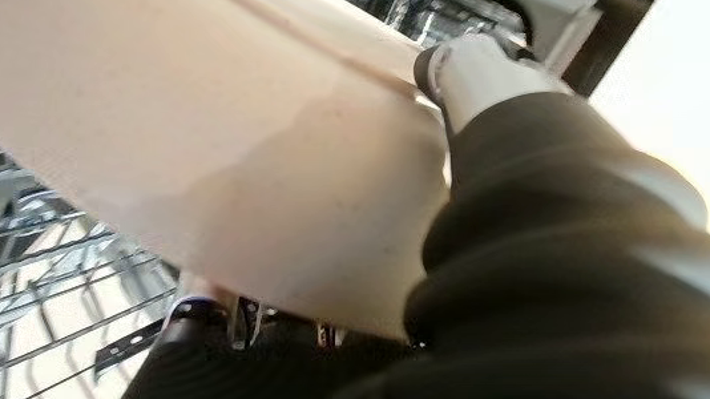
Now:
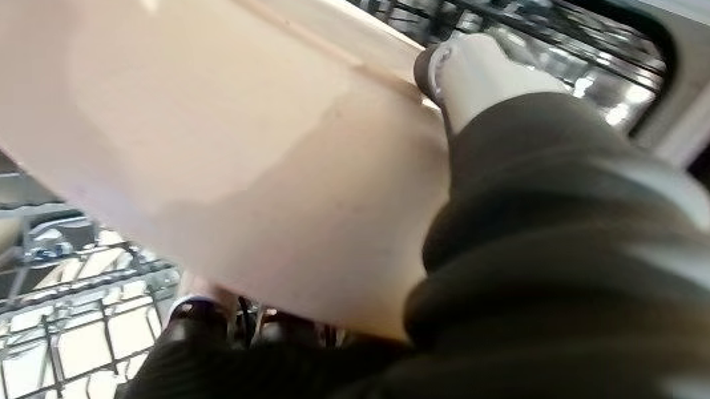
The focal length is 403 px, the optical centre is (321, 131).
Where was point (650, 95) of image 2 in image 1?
hidden
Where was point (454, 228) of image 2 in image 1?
on the gripper
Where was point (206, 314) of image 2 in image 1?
on the gripper
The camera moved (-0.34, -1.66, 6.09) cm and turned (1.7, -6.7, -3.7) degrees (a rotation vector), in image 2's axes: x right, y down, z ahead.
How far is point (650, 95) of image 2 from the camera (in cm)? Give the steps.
In image 1: hidden, so can't triangulate
Depth by eye ≈ 24.3 cm
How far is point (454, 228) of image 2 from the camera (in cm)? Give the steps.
In image 1: it moves with the camera, so can't triangulate
Depth by eye ≈ 6.1 cm
